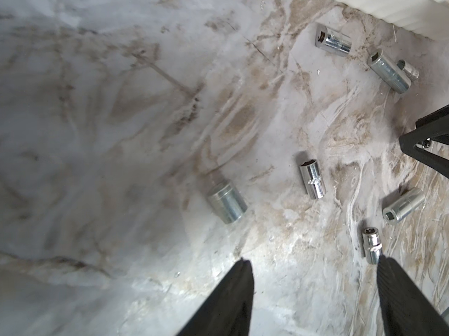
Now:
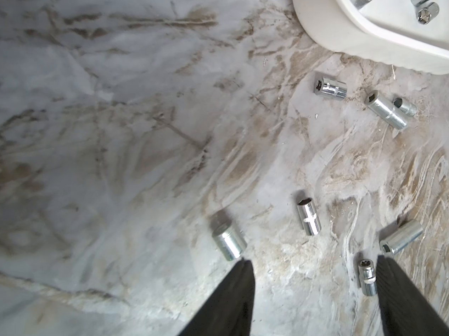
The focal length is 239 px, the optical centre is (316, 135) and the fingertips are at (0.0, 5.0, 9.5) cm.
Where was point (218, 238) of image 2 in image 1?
[214, 199]
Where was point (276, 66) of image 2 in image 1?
[275, 11]
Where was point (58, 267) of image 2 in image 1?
[13, 229]
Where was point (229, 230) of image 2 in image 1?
[226, 191]
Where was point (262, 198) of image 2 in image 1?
[262, 157]
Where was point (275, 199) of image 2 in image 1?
[275, 160]
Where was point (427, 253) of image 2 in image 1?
[427, 223]
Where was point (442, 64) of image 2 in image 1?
[444, 26]
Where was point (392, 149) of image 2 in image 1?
[393, 115]
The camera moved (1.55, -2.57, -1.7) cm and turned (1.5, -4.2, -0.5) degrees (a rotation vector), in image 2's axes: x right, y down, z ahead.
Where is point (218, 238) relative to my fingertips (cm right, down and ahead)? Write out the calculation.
Match in image 1: (214, 199)
Lens distortion: small
With the camera's turn undone = (214, 199) rotated by (-1.5, 4.2, 0.5) degrees = (233, 203)
Shift in y = 203 - 238 = -35 px
Pixels from centre = 203 - 135 = 68 px
Depth = (focal length * move down - pixels from centre * move ahead) / shift = (239 * (-2.57) - 68 * (-1.7)) / (-35) = (-614.23 - (-115.6)) / (-35) = -498.63 / (-35) = 14.2 cm
Right of the camera: about -5.8 cm
Down from the camera: about 5.7 cm
From the fingertips = (right, down, depth) - fingertips = (-5.8, 5.7, 14.2) - (0.0, 5.0, 9.5) = (-5.8, 0.7, 4.7) cm
Is that point where the fingertips would close? no
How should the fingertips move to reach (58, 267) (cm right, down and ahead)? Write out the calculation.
Match in image 1: (13, 229)
Lens distortion: small
With the camera's turn undone = (13, 229) rotated by (-1.5, 4.2, 0.5) degrees = (51, 226)
Shift in y = 226 - 267 = -41 px
Pixels from centre = 226 - 135 = 91 px
Depth = (focal length * move down - pixels from centre * move ahead) / shift = (239 * (-2.57) - 91 * (-1.7)) / (-41) = (-614.23 - (-154.7)) / (-41) = -459.53 / (-41) = 11.2 cm
Right of the camera: about -12.2 cm
Down from the camera: about 5.8 cm
From the fingertips = (right, down, depth) - fingertips = (-12.2, 5.8, 11.2) - (0.0, 5.0, 9.5) = (-12.2, 0.8, 1.7) cm
Is that point where the fingertips would close? no
